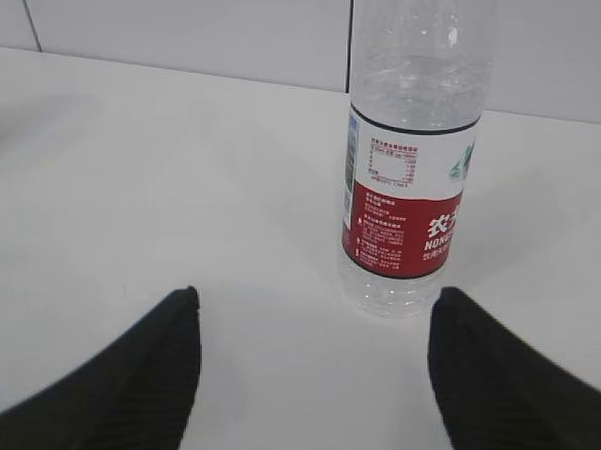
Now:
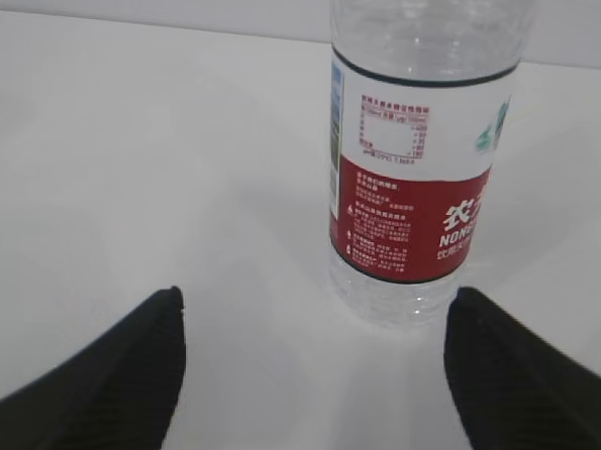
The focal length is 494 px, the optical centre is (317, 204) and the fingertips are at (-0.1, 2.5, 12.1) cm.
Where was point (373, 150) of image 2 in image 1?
[378, 176]
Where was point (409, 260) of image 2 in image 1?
[402, 260]
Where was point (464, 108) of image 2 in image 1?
[441, 149]
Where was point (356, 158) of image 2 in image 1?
[365, 182]
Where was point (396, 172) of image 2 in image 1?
[394, 192]
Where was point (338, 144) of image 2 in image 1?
[353, 172]
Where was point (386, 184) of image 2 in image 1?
[387, 201]
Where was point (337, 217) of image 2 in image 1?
[349, 227]
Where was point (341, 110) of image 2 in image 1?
[356, 148]
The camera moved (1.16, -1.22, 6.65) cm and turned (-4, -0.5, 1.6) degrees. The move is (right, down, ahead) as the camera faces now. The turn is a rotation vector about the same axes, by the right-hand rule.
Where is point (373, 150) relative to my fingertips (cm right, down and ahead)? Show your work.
In image 1: (378, 176)
Lens distortion: small, but there's too little parallax to triangulate reliably
Depth by eye ≈ 16.9 cm
Right of the camera = (x - centre x) * depth / focal length = (373 - 317) * 16.9 / 494 = 1.9 cm
Down from the camera = (y - centre y) * depth / focal length = (150 - 204) * 16.9 / 494 = -1.8 cm
Offset = (right, down, depth) - fingertips = (1.9, -1.8, 16.9) - (-0.1, 2.5, 12.1) = (2.0, -4.3, 4.8) cm
Would closing now pinch that exact spot? no
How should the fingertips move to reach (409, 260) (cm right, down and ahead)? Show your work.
In image 1: (402, 260)
Lens distortion: small
Corrected for the turn = (402, 260) rotated by (4, 0.5, -1.6) degrees = (407, 223)
Parallax in y = 223 - 260 = -37 px
Pixels from centre = 223 - 204 = 19 px
Depth = (focal length * move down - pixels from centre * move ahead) / parallax = (494 * (-1.22) - 19 * 6.65) / (-37) = (-602.68 - 126.35) / (-37) = -729.03 / (-37) = 19.7 cm
Right of the camera = (x - centre x) * depth / focal length = (409 - 317) * 19.7 / 494 = 3.7 cm
Down from the camera = (y - centre y) * depth / focal length = (260 - 204) * 19.7 / 494 = 2.2 cm
Offset = (right, down, depth) - fingertips = (3.7, 2.2, 19.7) - (-0.1, 2.5, 12.1) = (3.8, -0.3, 7.6) cm
Would closing now pinch that exact spot? no
